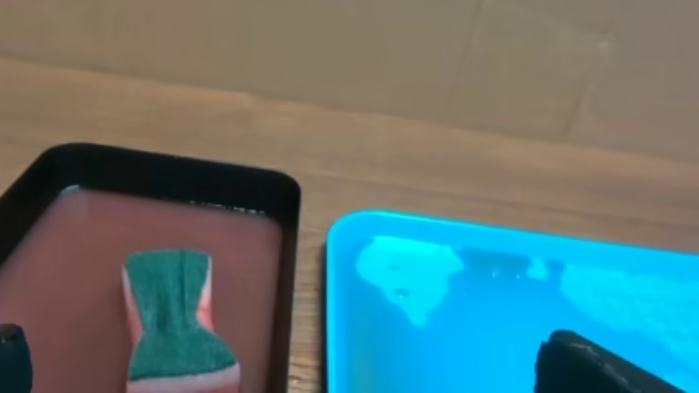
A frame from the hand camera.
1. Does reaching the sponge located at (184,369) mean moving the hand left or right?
left
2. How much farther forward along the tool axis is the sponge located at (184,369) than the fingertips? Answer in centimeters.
11.0 cm
